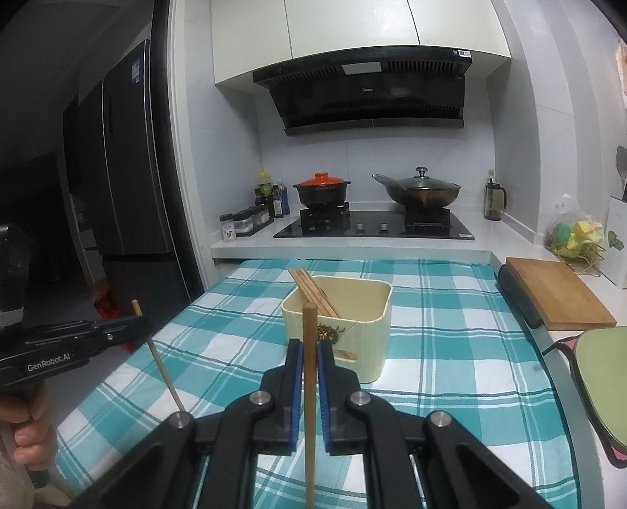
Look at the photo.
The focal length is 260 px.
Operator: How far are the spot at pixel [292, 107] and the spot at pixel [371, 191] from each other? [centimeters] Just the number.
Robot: 57.9
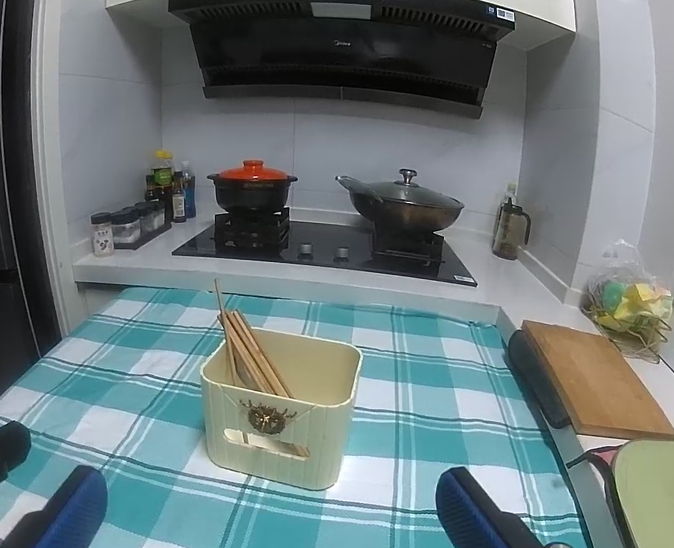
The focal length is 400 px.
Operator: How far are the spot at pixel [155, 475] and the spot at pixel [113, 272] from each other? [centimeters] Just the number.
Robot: 62.5
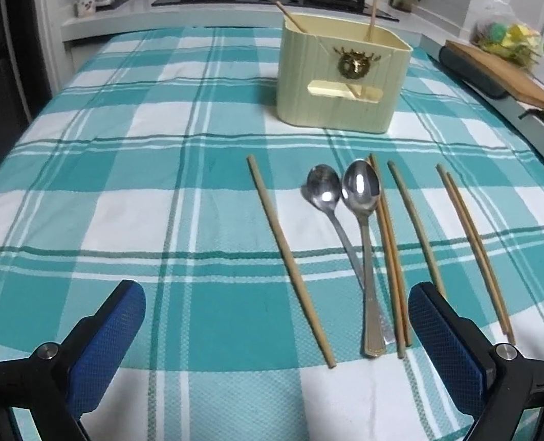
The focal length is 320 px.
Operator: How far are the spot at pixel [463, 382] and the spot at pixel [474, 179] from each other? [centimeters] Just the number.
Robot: 36.9
